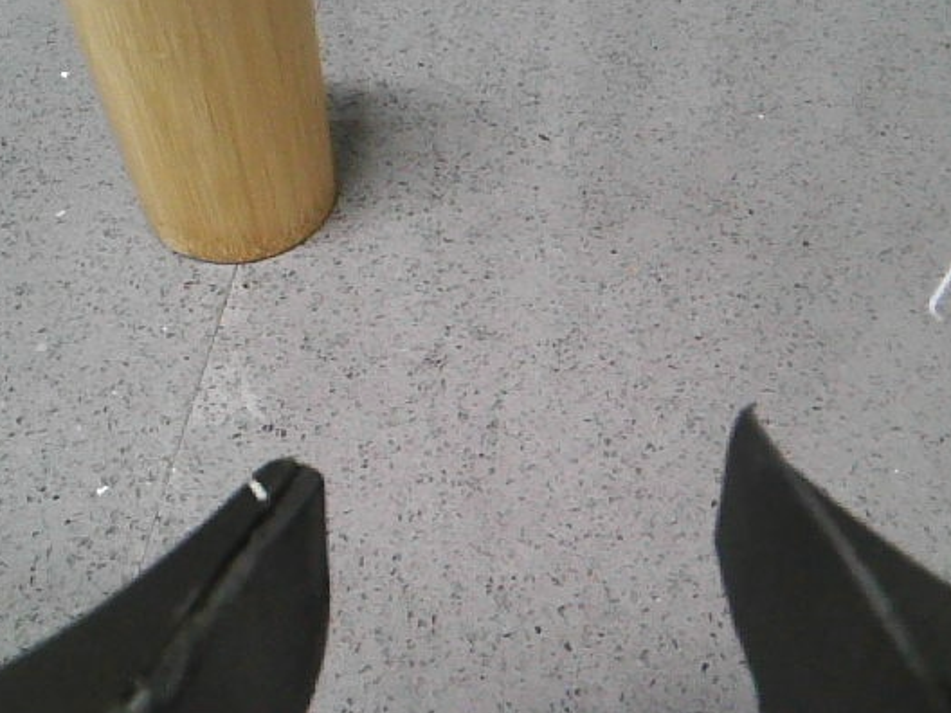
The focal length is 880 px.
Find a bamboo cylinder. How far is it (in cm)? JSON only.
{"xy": [195, 35], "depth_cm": 27.7}
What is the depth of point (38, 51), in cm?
44.4
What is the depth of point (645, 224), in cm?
38.5
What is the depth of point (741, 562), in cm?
10.5
